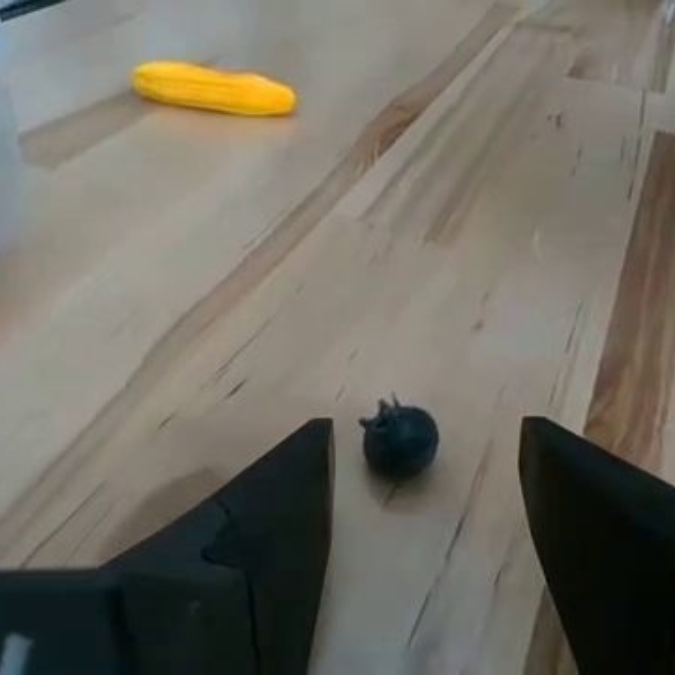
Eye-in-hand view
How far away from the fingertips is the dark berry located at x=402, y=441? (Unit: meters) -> 0.009 m
